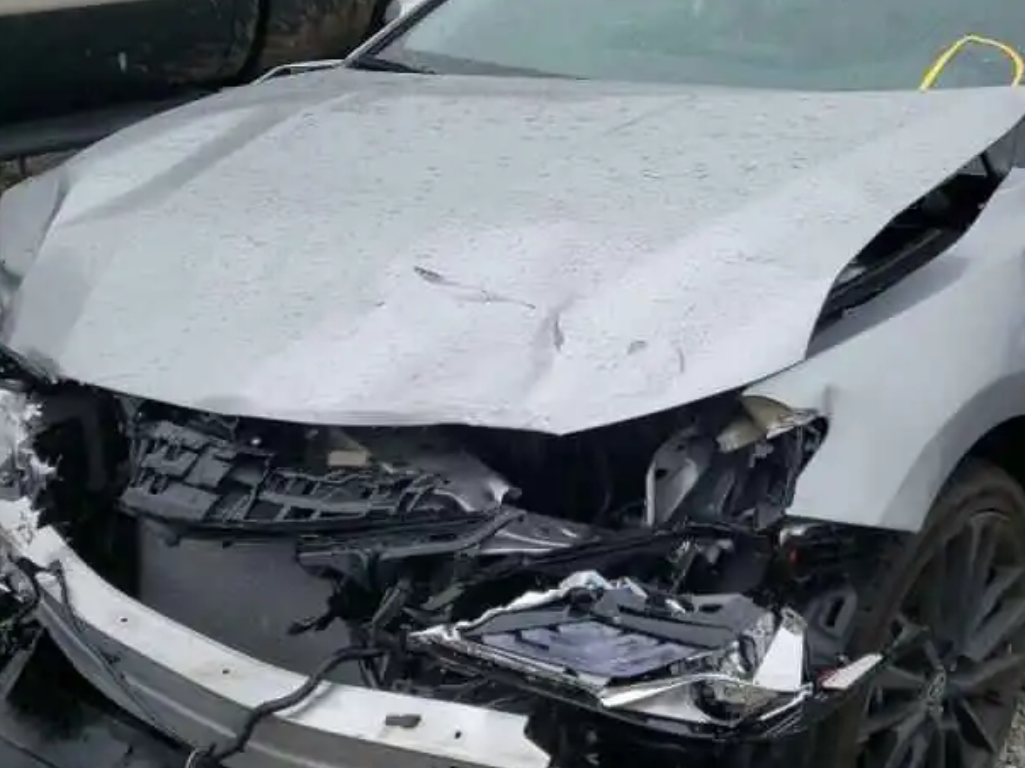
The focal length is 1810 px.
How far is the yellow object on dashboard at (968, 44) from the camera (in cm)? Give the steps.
Edge pixels: (921, 75), (1024, 70)
Real span ≈ 19.6 cm
Span in the image = √((1024 − 921)² + (75 − 70)²) = 103 px
Distance from the camera = focal length × real span ÷ span in the image = 1810 × 19.6 ÷ 103 = 344.4 cm
